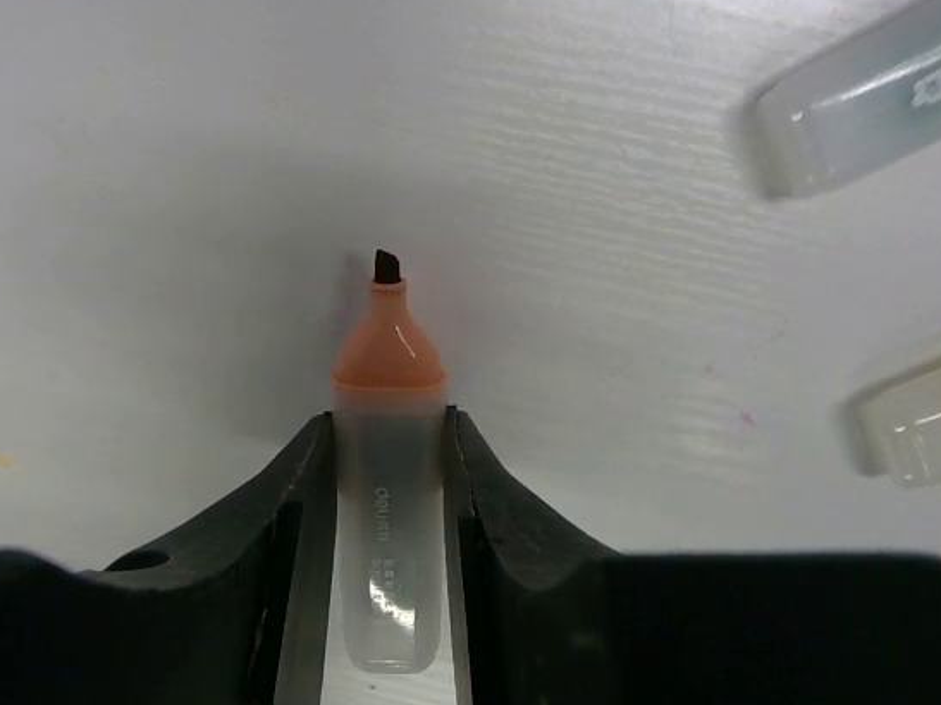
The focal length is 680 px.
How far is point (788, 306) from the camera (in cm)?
14.5
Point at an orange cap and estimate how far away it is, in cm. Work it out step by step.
Position in the image: (387, 355)
Opposite edges: (388, 279), (388, 391)
Span in the image = 391 − 279 = 112 px
Actual span ≈ 2.3 cm
Depth = focal length × actual span ÷ span in the image = 680 × 2.3 ÷ 112 = 14.0 cm
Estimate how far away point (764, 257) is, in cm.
14.2
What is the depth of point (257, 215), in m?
0.147
